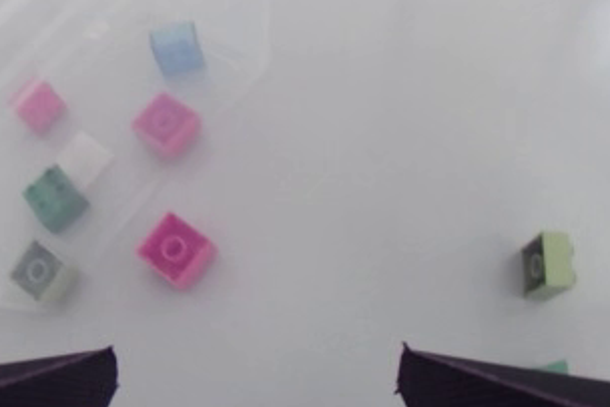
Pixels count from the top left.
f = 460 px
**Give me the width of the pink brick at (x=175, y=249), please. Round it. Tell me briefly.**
Best guess: 4 centimeters.

